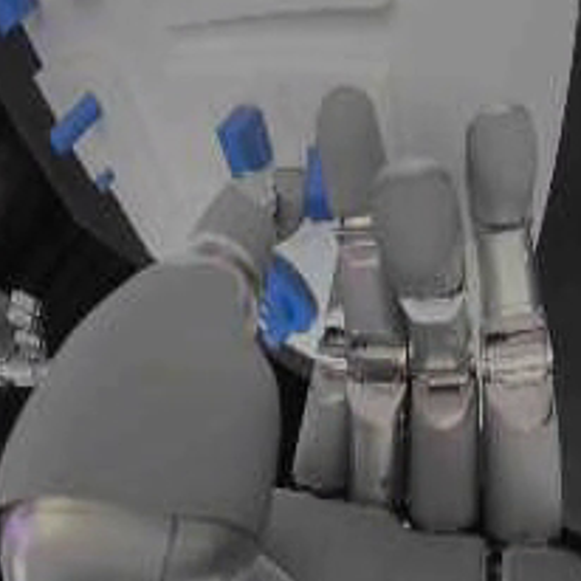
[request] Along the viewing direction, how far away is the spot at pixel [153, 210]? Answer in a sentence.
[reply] Along the camera's viewing axis, the spot at pixel [153, 210] is 30.4 cm out.
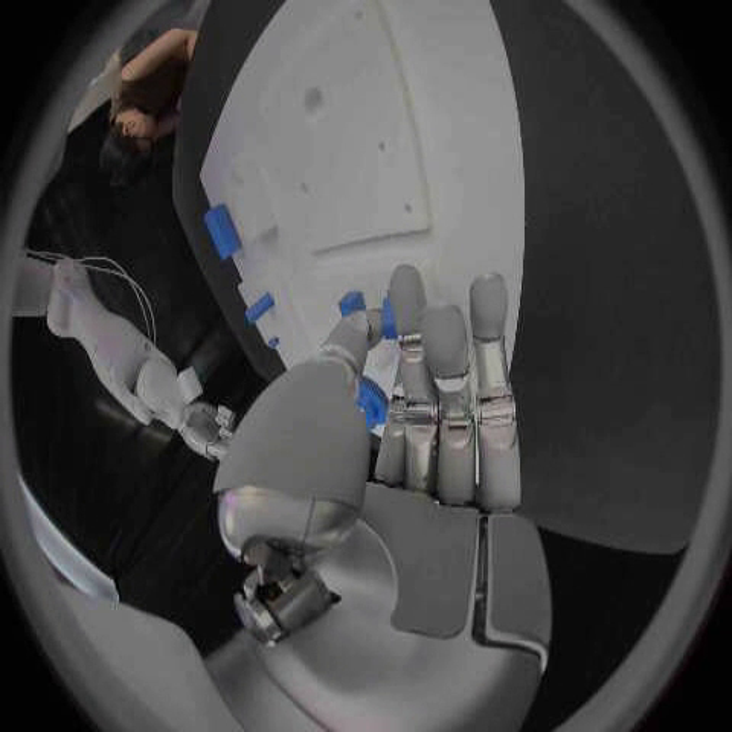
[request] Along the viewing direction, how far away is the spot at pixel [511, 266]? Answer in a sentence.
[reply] Along the camera's viewing axis, the spot at pixel [511, 266] is 9.5 cm out.
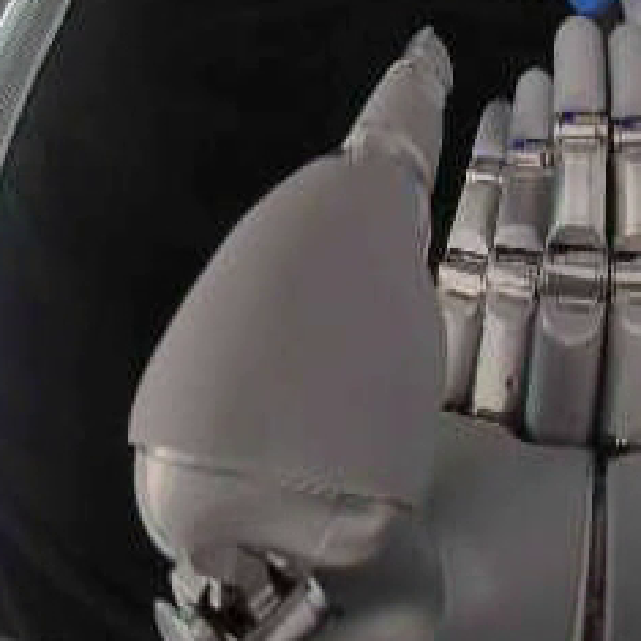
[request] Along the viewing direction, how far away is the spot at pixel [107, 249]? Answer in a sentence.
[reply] Along the camera's viewing axis, the spot at pixel [107, 249] is 91.4 cm out.
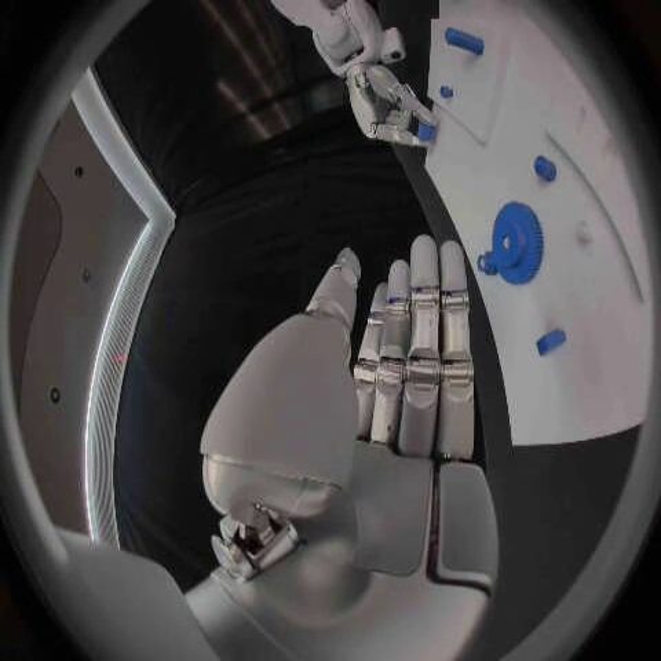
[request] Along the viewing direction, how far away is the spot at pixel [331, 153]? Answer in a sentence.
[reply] Along the camera's viewing axis, the spot at pixel [331, 153] is 110.0 cm out.
